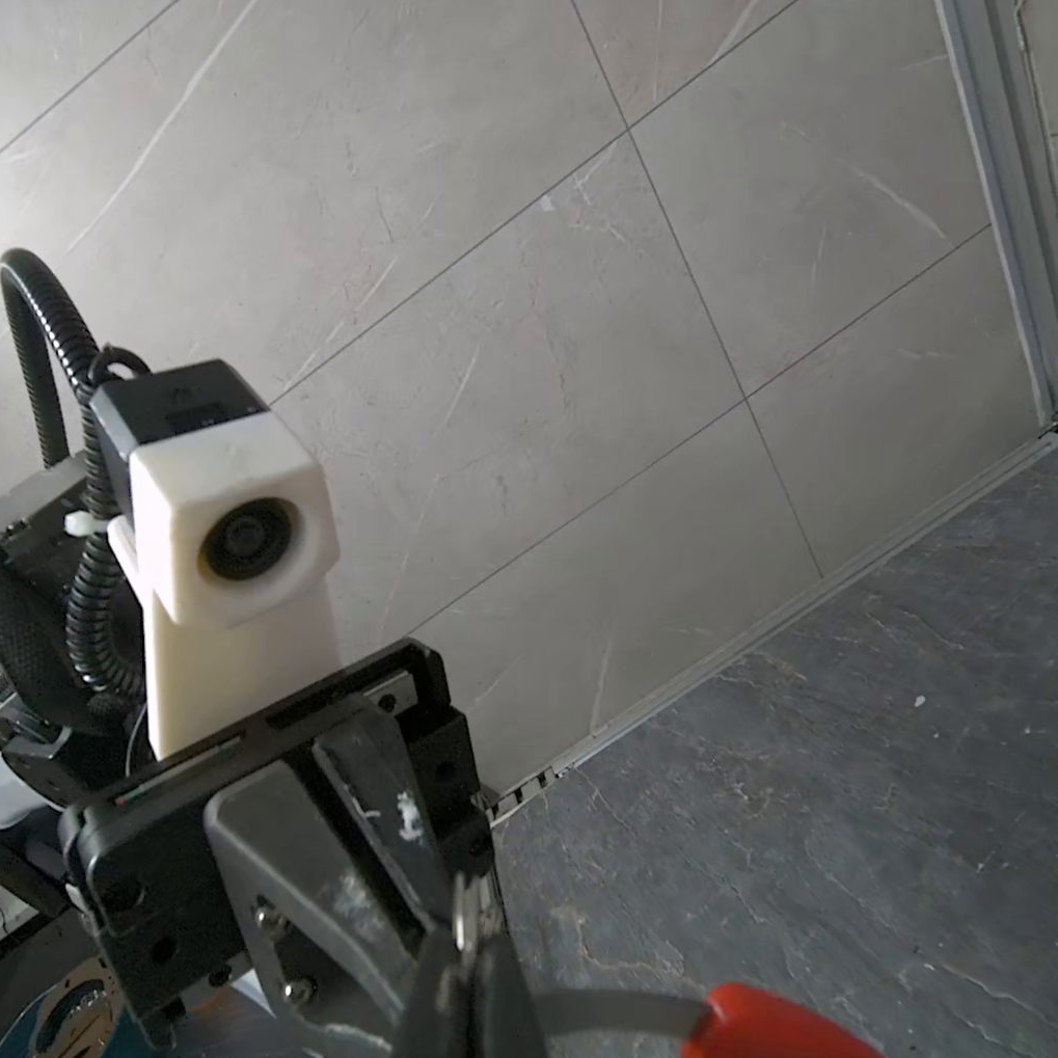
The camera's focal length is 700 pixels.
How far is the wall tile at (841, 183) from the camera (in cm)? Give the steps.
Physical span ≈ 25.3 cm
Edge pixels: (742, 45), (909, 277)
Span in pixels = √((909 - 742)² + (277 - 45)²) = 286 px
Depth = focal length × physical span / span in pixels = 700 × 25.3 / 286 = 61.9 cm
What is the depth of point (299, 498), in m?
0.14
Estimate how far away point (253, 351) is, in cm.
60.8
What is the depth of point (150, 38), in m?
0.52
